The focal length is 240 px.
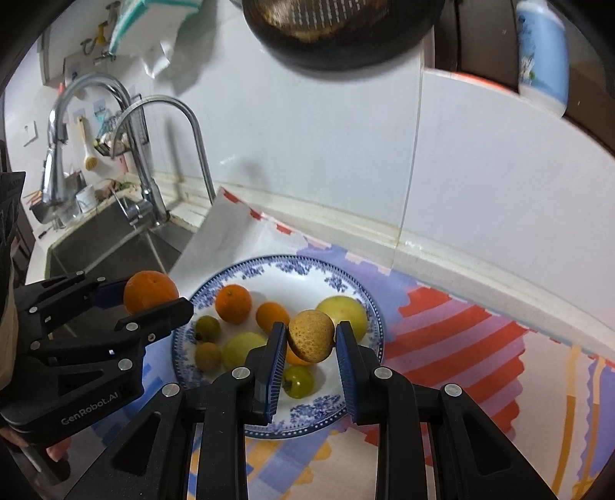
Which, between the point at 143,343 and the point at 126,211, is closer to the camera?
the point at 143,343

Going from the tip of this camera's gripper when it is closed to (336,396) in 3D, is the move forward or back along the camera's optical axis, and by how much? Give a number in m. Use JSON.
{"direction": "forward", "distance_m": 0.047}

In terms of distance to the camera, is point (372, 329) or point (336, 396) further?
point (372, 329)

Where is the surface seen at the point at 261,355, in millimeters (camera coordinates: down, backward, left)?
(36, -87, 19)

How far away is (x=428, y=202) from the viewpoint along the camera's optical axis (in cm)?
22.8

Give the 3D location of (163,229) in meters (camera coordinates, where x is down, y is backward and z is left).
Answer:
(-0.077, -0.443, 0.321)

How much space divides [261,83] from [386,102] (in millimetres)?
166

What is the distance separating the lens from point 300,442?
15.4cm

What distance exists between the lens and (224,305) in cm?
22.8

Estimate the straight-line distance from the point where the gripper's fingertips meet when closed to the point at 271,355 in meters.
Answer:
0.046

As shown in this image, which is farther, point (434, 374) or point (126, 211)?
point (126, 211)

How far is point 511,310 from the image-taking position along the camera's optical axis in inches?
8.26

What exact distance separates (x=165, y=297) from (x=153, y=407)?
9.4 centimetres

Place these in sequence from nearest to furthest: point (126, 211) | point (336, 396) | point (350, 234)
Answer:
point (336, 396) → point (350, 234) → point (126, 211)

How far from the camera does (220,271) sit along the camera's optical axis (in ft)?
0.948

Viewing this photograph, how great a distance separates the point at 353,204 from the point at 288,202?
0.341 feet

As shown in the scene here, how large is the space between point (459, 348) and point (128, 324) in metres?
0.287

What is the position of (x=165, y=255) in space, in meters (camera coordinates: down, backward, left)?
(-0.018, -0.380, 0.268)

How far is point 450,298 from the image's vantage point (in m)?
0.247

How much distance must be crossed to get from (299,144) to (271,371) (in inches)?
10.76

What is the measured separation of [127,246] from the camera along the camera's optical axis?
416 mm

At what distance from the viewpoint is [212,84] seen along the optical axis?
0.893 feet

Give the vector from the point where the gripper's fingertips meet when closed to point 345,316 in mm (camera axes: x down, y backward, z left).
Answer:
(7, -70, -28)

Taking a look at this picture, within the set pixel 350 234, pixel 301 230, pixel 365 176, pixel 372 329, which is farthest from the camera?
pixel 301 230

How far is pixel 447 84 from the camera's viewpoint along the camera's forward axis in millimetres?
140

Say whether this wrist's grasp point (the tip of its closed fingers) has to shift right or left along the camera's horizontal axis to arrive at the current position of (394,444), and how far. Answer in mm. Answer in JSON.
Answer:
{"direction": "right", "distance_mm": 19}

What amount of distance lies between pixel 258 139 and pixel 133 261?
337 millimetres
